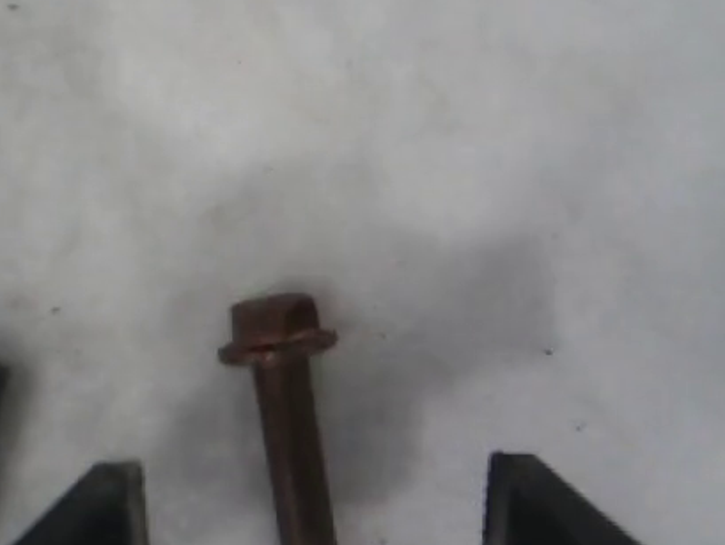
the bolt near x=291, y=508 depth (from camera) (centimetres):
15
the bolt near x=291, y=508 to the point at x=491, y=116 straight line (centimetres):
8
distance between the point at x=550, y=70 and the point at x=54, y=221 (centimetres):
10
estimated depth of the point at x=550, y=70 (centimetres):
17
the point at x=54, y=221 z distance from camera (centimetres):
15
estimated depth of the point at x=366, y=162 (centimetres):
16
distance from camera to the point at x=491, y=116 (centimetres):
17
